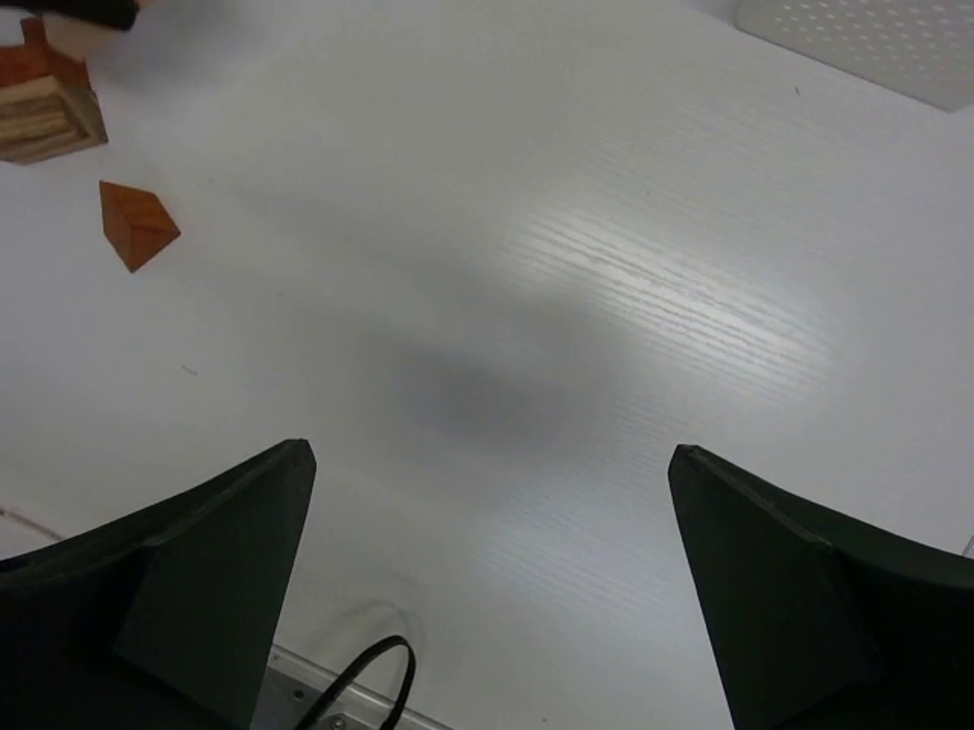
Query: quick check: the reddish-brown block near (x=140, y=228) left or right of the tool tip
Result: left
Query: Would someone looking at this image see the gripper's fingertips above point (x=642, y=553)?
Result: yes
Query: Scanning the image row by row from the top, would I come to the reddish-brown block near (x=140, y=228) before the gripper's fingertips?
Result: yes
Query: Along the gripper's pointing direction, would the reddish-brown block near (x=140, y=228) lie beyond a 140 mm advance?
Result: yes
